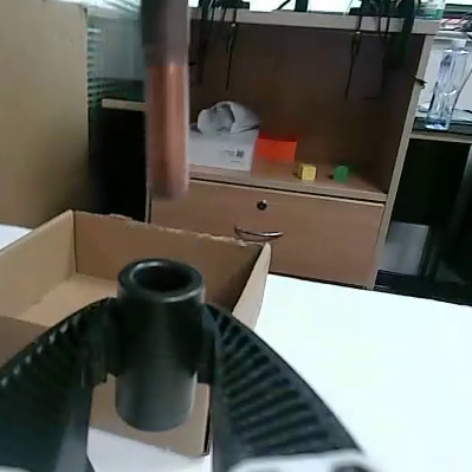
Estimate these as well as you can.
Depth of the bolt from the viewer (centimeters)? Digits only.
11.1

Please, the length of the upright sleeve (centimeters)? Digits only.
4.2

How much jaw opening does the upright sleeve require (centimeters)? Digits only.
1.9

